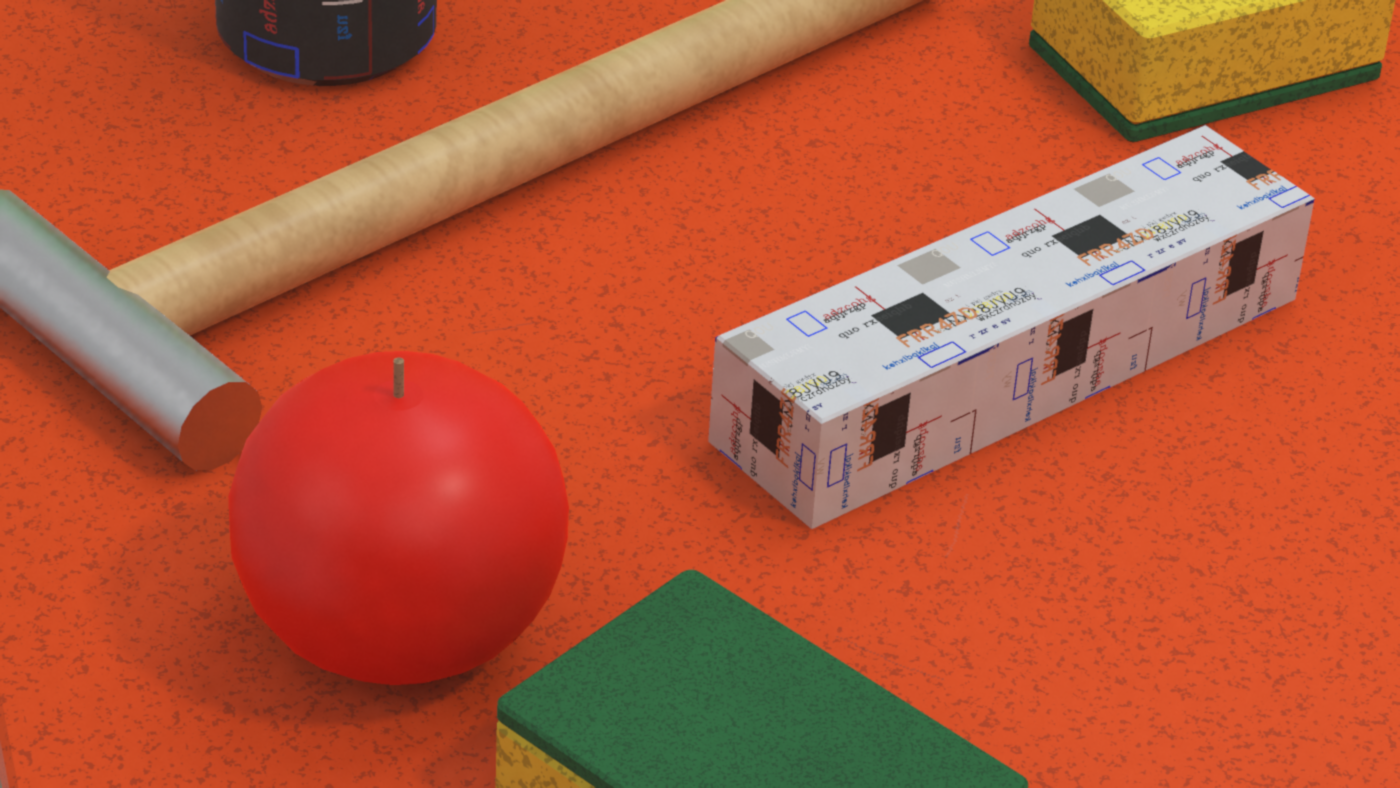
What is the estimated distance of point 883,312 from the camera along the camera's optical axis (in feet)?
3.08

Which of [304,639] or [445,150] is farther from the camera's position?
[445,150]

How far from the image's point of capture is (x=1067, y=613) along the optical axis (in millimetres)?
903

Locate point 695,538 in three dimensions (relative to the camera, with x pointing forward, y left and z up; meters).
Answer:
(0.919, 0.001, -0.037)

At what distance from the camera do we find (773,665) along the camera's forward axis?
0.84 m

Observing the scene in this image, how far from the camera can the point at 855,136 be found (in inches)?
42.10

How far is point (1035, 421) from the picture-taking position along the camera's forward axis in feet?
3.16

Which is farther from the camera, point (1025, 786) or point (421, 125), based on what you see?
point (421, 125)

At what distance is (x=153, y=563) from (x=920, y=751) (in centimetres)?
21.1

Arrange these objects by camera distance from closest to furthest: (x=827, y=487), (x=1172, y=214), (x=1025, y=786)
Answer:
(x=1025, y=786), (x=827, y=487), (x=1172, y=214)

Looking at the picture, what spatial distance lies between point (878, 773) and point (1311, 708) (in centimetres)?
13.1

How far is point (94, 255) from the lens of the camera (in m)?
1.00

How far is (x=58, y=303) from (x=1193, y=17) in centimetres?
34.7

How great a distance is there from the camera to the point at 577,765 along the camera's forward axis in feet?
2.66

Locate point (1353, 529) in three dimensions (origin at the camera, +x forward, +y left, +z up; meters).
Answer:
(0.936, -0.172, -0.036)

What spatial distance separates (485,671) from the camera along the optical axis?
2.872 feet

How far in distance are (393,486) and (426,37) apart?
29.2cm
